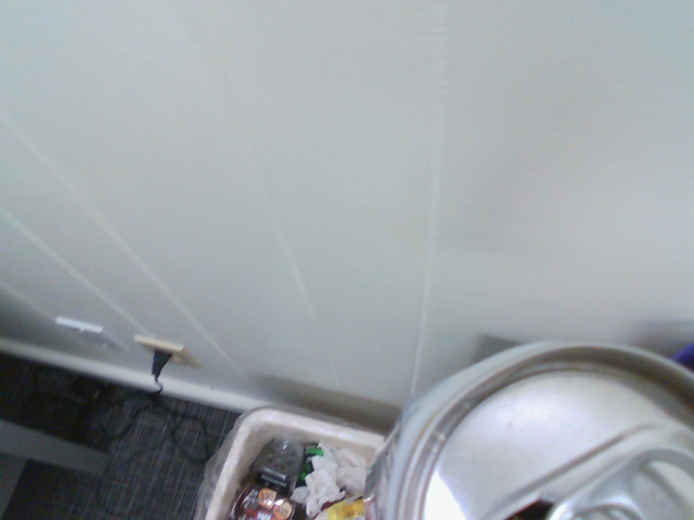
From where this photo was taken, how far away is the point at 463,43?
~292 mm
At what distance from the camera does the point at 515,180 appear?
~359 mm
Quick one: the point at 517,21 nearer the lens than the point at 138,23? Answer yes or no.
Yes
